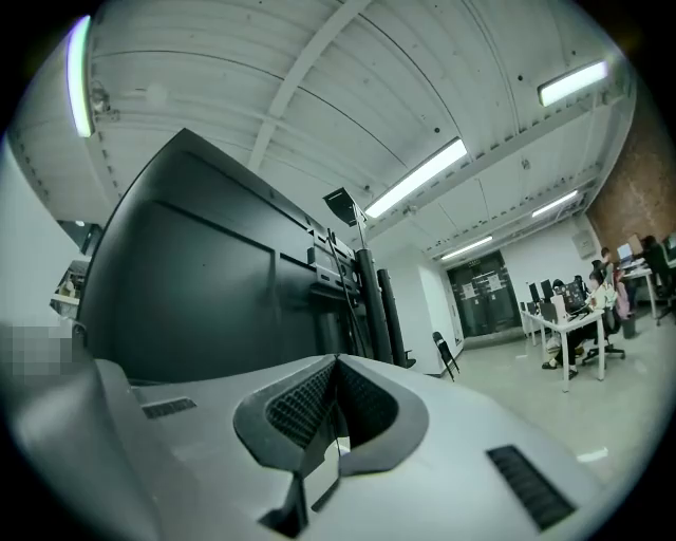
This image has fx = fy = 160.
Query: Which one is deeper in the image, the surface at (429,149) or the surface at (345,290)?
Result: the surface at (429,149)
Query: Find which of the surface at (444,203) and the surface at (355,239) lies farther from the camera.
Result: the surface at (355,239)
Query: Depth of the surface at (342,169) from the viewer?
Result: 1.57 metres
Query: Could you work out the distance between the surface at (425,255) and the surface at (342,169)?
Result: 3.20 metres
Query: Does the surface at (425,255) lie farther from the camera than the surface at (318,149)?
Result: yes
